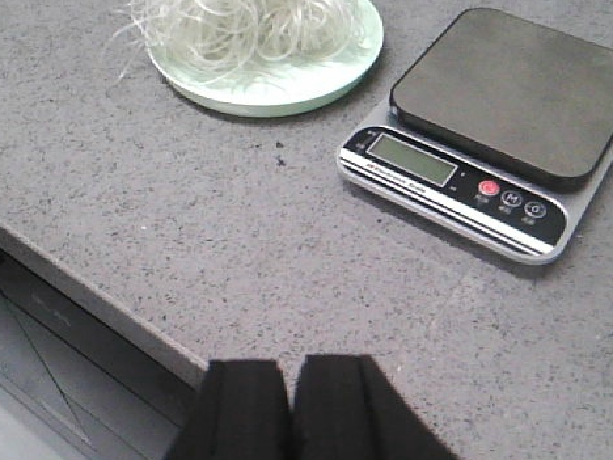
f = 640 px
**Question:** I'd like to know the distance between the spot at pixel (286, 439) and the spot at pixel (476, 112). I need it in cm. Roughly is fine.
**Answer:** 37 cm

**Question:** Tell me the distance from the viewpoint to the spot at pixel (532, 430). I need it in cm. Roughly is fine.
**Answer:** 33 cm

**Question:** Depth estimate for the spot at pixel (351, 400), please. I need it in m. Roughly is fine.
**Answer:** 0.10 m

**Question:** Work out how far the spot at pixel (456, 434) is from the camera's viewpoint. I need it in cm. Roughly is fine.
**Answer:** 32 cm

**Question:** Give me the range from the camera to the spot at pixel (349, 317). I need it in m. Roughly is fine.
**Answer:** 0.36 m

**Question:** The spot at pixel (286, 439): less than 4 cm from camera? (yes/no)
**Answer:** no

